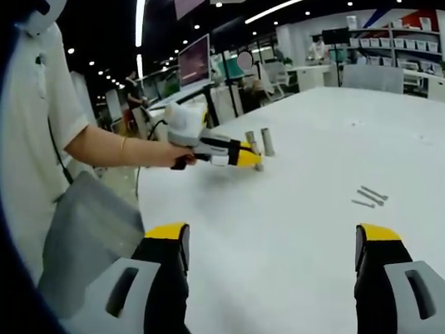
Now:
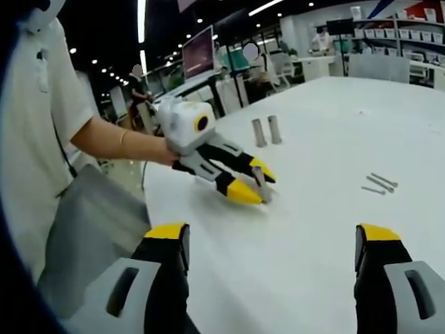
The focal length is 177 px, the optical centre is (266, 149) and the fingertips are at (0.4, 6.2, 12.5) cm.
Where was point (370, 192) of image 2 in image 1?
[360, 205]
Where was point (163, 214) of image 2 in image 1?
[158, 219]
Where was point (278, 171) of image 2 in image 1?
[271, 183]
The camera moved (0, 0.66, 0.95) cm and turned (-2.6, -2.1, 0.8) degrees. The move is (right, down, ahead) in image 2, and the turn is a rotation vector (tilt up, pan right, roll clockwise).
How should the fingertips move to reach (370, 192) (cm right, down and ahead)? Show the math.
Match in image 1: (360, 205)
Lens distortion: too large to triangulate
Estimated depth ~ 22.4 cm
Right of the camera ~ 15.4 cm
Down from the camera ~ 6.4 cm
From the fingertips = (right, down, depth) - fingertips = (15.4, 6.4, 22.4) - (0.4, 6.2, 12.5) = (15.0, 0.2, 9.9) cm
Between the fingers? no
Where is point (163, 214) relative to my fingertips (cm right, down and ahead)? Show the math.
Match in image 1: (158, 219)
Lens distortion: too large to triangulate
Estimated depth ~ 27.0 cm
Right of the camera ~ -19.1 cm
Down from the camera ~ 12.1 cm
From the fingertips = (right, down, depth) - fingertips = (-19.1, 12.1, 27.0) - (0.4, 6.2, 12.5) = (-19.5, 5.9, 14.5) cm
Between the fingers? no
